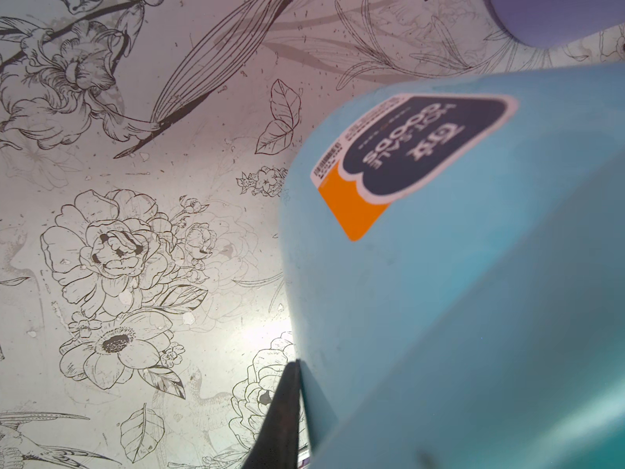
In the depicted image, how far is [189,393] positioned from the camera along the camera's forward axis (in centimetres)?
26.8

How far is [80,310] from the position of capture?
0.784 ft

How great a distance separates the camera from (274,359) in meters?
0.279

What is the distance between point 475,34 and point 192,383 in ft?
1.451

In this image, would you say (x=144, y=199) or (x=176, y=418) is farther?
(x=176, y=418)

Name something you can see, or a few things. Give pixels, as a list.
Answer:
- sticker (409, 163)

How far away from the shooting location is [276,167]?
251 mm

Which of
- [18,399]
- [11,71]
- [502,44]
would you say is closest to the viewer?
[11,71]

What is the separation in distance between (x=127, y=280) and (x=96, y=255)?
0.032m

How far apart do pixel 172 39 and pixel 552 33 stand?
35.5cm

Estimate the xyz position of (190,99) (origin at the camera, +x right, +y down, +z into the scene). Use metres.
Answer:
(-0.107, -0.112, 0.230)

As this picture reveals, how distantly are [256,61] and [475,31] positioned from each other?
0.228m

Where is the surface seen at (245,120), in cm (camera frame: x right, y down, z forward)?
(-6.2, -9.8, 24.0)

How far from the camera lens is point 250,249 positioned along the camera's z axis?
0.846 ft

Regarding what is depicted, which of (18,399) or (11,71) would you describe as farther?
(18,399)

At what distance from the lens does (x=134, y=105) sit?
22.3 centimetres

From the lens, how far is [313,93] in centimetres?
24.8

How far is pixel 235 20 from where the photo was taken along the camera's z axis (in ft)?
0.746
